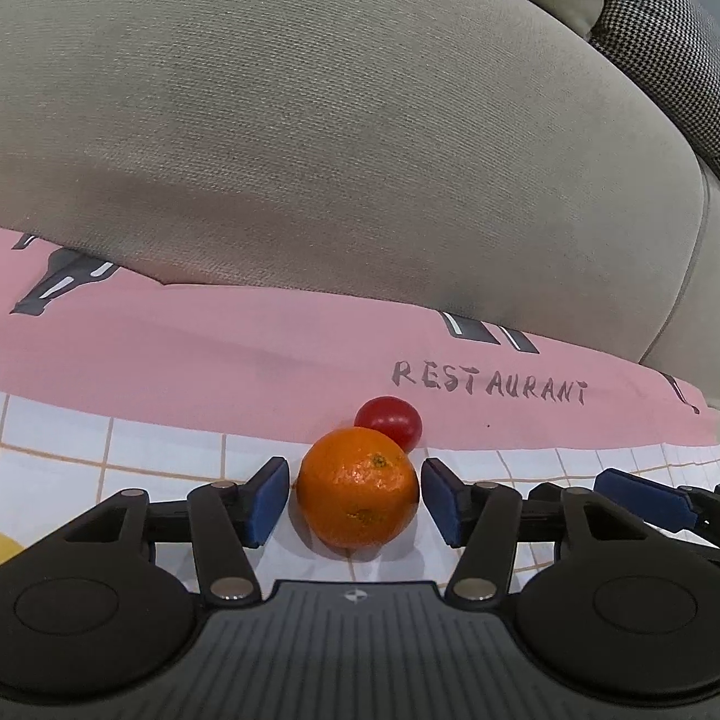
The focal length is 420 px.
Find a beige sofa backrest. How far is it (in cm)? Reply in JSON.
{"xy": [353, 166], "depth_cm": 22.8}
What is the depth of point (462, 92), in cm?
21.6
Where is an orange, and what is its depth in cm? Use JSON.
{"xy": [357, 493], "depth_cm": 13.3}
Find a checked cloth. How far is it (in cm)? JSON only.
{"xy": [76, 443], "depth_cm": 13.2}
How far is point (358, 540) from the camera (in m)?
0.14
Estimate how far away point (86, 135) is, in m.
0.18
